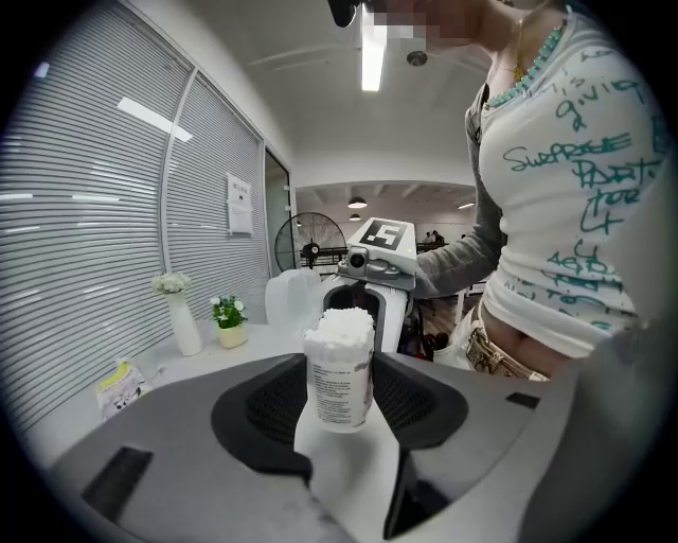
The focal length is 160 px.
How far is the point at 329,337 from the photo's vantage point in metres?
0.09

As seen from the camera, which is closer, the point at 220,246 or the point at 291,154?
the point at 220,246

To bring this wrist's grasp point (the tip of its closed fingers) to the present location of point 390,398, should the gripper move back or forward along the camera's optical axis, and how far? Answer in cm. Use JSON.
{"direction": "back", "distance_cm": 3.7}

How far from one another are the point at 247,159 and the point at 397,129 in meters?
2.60

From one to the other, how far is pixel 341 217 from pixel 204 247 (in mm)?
3615

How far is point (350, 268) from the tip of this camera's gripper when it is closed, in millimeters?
107

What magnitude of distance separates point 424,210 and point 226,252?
4431 millimetres

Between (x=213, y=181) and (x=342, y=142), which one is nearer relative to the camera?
(x=213, y=181)

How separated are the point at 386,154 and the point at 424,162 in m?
0.69

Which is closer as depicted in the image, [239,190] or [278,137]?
[239,190]

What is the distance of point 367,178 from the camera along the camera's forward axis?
7.920ft

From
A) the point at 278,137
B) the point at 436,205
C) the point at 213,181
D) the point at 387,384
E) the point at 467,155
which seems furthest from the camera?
the point at 436,205

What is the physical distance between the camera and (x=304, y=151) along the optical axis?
237.3 cm

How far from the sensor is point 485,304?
0.16m

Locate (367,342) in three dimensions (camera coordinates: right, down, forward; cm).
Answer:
(1.5, 4.0, 8.7)

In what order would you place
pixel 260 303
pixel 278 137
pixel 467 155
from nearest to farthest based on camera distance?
1. pixel 260 303
2. pixel 278 137
3. pixel 467 155

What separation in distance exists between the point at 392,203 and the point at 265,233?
11.181 feet

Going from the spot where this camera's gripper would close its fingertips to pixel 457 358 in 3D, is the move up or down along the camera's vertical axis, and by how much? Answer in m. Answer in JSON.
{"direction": "down", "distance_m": 0.067}

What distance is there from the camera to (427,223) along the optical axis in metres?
3.88

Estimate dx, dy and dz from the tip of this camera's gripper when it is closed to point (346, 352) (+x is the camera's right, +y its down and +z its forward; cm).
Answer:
(-0.4, -0.9, -2.8)

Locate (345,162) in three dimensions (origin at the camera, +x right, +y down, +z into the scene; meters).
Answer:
(0.094, -1.848, 2.379)

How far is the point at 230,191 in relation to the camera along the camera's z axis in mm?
1039

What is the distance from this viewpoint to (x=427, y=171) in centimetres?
230.7

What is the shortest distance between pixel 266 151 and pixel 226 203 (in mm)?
1152

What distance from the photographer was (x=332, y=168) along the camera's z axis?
2410 mm

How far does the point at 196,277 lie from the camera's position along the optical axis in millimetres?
774

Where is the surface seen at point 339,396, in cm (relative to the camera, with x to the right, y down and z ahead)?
(0.0, 7.8, 8.5)
